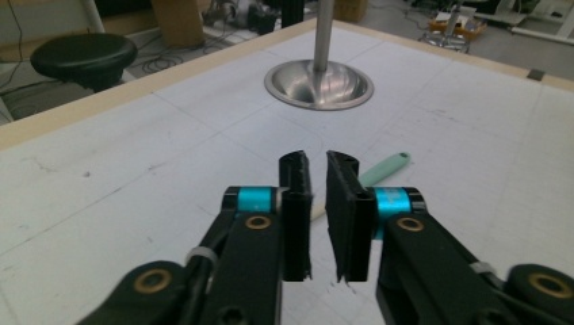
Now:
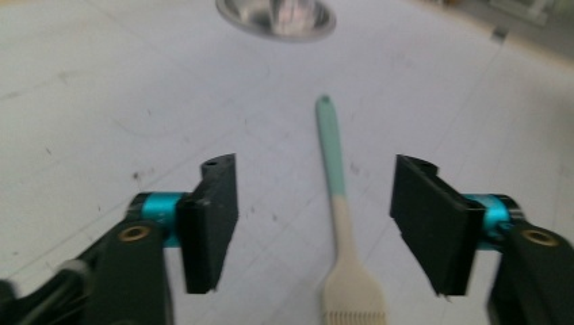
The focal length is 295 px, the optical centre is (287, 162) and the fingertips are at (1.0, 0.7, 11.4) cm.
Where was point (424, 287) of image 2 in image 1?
out of view
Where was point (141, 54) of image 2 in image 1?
[211, 140]
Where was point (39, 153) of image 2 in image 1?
[143, 242]
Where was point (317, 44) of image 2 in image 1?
[359, 108]
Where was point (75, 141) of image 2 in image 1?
[169, 228]
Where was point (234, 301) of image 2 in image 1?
out of view
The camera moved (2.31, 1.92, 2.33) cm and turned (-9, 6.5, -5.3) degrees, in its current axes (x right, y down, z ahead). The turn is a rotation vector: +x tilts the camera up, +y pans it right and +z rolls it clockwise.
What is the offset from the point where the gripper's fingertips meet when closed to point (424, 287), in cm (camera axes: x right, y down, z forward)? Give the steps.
Match in image 1: out of view, so can't triangulate
Depth ≈ 16.7 cm
Right of the camera = (x − centre x) × depth / focal length = (424 − 287) × 16.7 / 295 = 7.8 cm
Down from the camera = (y − centre y) × depth / focal length = (287 − 162) × 16.7 / 295 = 7.1 cm
Offset = (right, down, depth) − fingertips = (7.8, 7.1, 16.7) − (1.0, 0.7, 11.4) = (6.8, 6.4, 5.3) cm
Would closing now pinch that exact spot? no
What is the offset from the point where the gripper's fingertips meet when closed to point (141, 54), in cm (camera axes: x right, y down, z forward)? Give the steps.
Match in image 1: (211, 140)
Lens distortion: small
Corrected for the turn = (211, 140) rotated by (9, -6.5, 5.3) degrees = (176, 82)
Parallax in x = 176 − 141 = 35 px
Pixels from centre = 176 − 287 = -111 px
Depth = (focal length × move right − pixels from centre × move ahead) / parallax = (295 × 2.31 − (-111) × 2.33) / 35 = (681.45 − (-258.63)) / 35 = 940.08 / 35 = 26.9 cm
Right of the camera = (x − centre x) × depth / focal length = (141 − 287) × 26.9 / 295 = -13.3 cm
Down from the camera = (y − centre y) × depth / focal length = (54 − 162) × 26.9 / 295 = -9.8 cm
Offset = (right, down, depth) − fingertips = (-13.3, -9.8, 26.9) − (1.0, 0.7, 11.4) = (-14.3, -10.5, 15.5) cm
Would closing now pinch that exact spot? no
